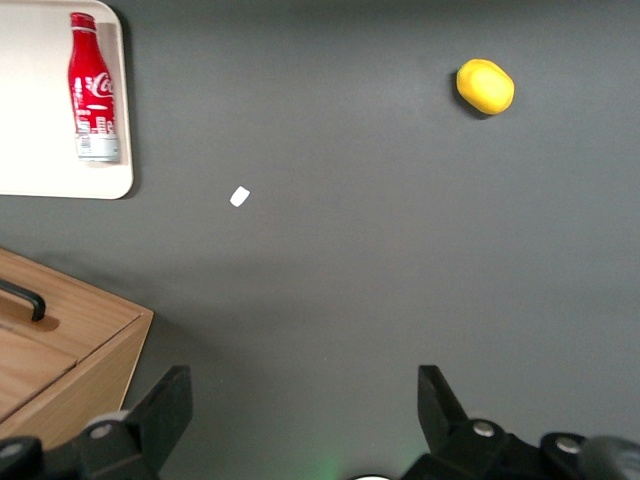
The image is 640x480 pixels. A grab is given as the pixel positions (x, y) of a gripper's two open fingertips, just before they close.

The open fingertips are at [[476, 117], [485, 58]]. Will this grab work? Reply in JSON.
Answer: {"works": true}

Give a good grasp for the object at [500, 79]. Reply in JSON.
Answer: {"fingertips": [[461, 110], [501, 66]]}

